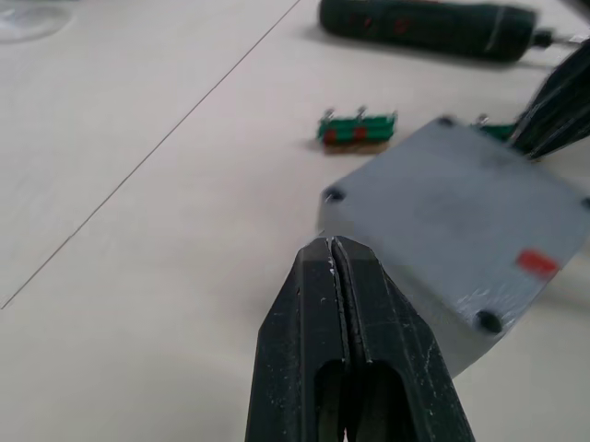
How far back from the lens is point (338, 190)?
about 5 inches
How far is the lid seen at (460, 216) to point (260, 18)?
about 12 inches
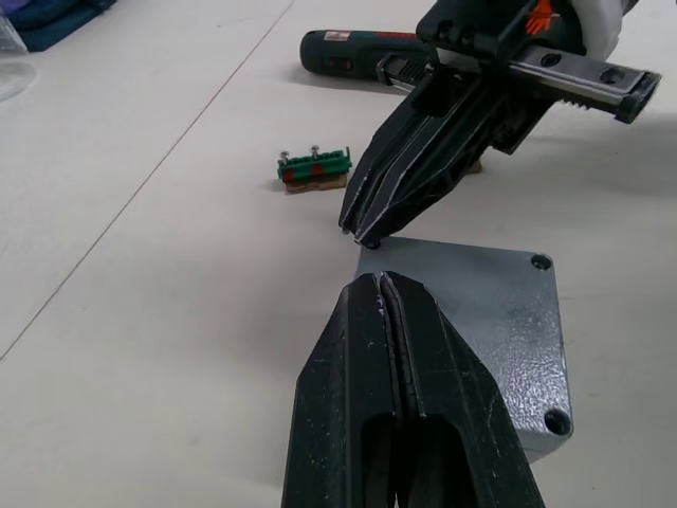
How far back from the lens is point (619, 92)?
about 5 inches
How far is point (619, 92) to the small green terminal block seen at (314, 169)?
about 7 inches
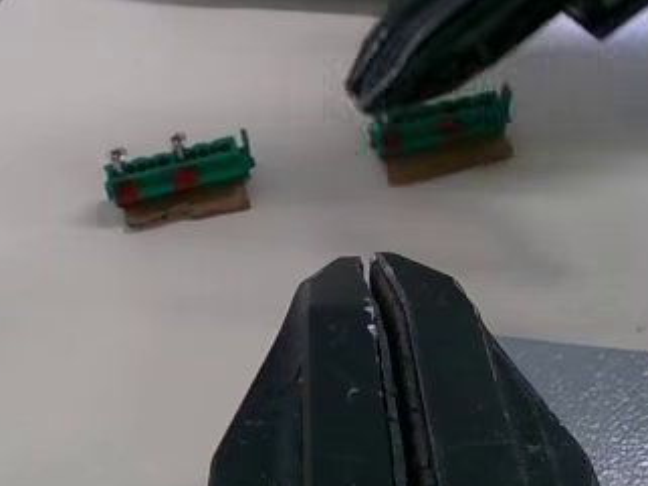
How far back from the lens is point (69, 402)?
about 8 inches
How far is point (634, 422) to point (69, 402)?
about 5 inches
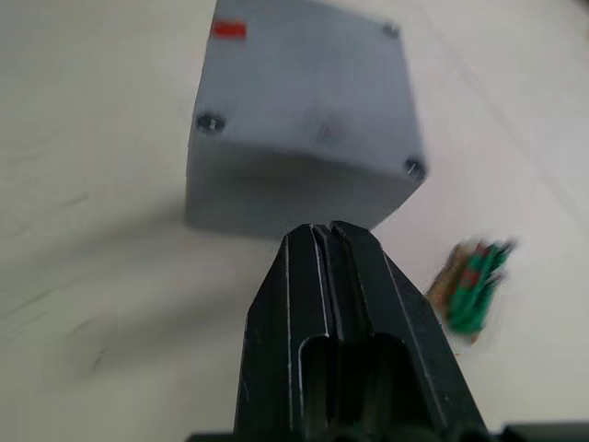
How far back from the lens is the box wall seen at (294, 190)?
about 5 inches
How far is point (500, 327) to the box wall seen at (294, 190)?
about 4 inches
